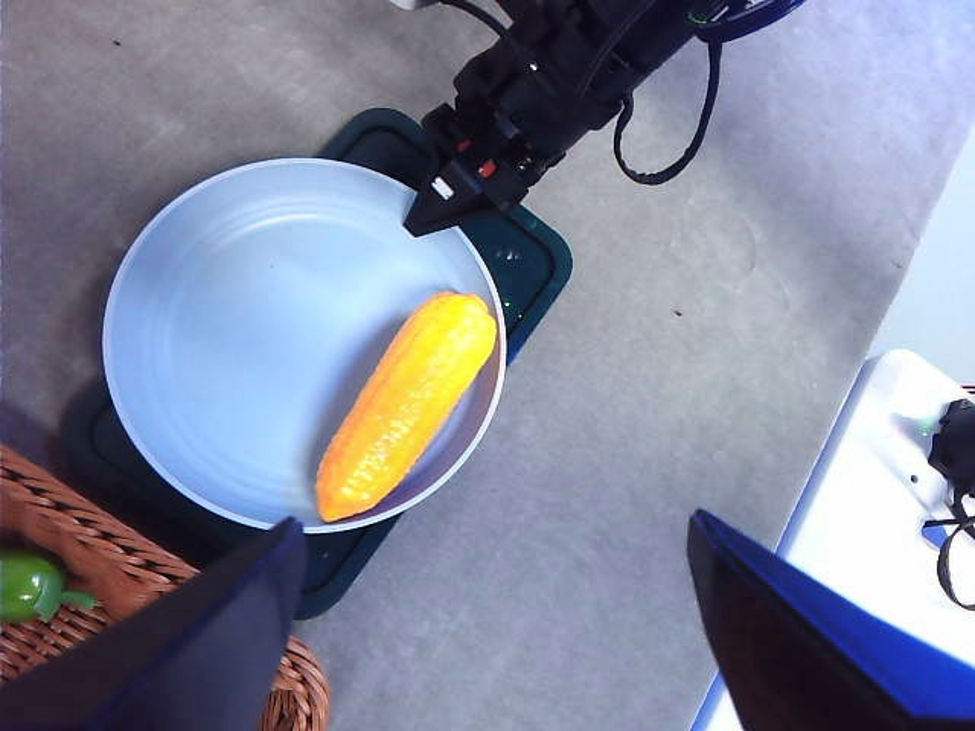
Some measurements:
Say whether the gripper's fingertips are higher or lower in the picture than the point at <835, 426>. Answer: lower
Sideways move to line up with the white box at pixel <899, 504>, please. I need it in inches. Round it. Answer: 10 inches right
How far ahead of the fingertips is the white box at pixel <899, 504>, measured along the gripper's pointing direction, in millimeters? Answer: approx. 287 millimeters
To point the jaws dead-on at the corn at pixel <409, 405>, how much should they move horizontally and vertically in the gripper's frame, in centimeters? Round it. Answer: 5 centimeters left / 7 centimeters down
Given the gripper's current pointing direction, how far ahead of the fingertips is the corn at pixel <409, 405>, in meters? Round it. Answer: approx. 0.21 meters
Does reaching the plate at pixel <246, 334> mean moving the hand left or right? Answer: left
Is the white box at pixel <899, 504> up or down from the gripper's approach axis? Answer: down
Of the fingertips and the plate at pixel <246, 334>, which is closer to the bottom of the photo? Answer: the fingertips
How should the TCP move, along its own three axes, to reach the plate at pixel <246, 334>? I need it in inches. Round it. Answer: 5 inches left / 2 inches down / 10 inches forward
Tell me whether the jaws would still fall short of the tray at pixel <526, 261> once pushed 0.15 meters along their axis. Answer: yes
